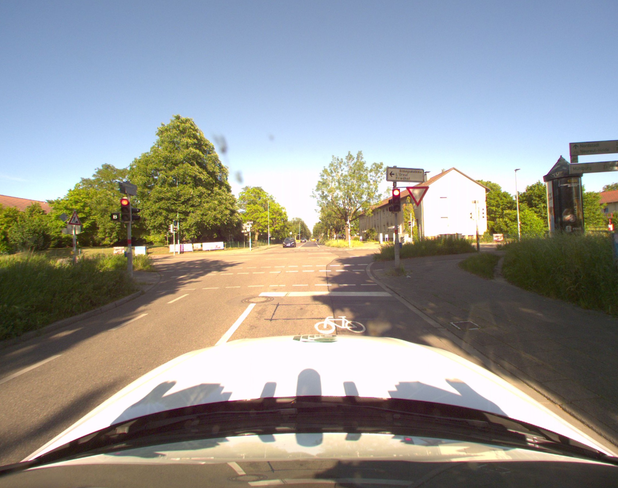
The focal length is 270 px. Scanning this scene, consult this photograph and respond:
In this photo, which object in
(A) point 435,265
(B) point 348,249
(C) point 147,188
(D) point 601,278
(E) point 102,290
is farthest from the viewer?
(C) point 147,188

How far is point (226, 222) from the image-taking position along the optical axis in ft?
98.6

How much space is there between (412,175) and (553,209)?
12.4 m

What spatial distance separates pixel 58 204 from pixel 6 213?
5.67 m

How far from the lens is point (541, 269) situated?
20.2 feet

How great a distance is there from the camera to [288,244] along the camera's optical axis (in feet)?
122

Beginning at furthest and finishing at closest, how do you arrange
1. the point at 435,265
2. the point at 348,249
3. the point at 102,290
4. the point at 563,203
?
1. the point at 348,249
2. the point at 563,203
3. the point at 435,265
4. the point at 102,290

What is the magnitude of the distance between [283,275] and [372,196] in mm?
27870

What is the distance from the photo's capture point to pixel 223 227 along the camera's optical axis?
1297 inches

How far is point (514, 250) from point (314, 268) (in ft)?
23.8

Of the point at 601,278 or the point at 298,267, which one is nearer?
the point at 601,278

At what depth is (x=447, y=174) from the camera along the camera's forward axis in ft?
119

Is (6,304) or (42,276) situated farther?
(42,276)

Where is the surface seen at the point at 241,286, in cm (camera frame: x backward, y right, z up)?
(-828, -208, -127)

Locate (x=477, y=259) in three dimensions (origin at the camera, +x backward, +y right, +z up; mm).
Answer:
(-9815, 6250, -548)

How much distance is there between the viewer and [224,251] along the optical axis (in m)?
32.2

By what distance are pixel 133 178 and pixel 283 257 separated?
21.8 meters

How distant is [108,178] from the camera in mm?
45678

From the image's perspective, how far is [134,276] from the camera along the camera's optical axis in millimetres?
9455

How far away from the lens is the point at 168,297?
732 cm

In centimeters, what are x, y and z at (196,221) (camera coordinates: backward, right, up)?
(-2844, -1210, 239)

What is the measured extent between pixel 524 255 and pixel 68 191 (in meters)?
52.1

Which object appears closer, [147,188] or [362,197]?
[147,188]
